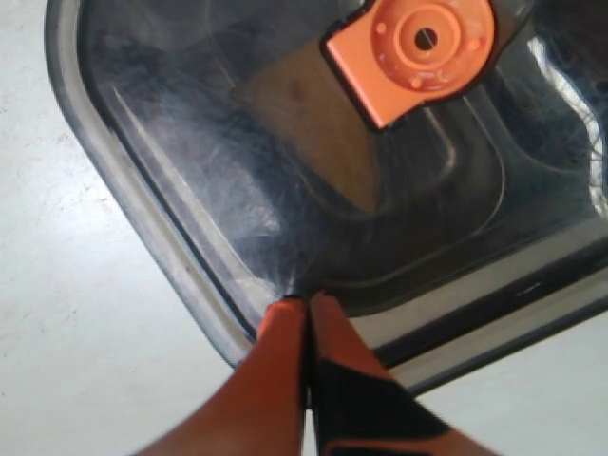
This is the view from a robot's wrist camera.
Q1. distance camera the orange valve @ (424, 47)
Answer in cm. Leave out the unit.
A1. 10.6

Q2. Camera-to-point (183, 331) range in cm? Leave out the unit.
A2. 24.2

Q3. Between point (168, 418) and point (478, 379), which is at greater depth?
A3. point (168, 418)

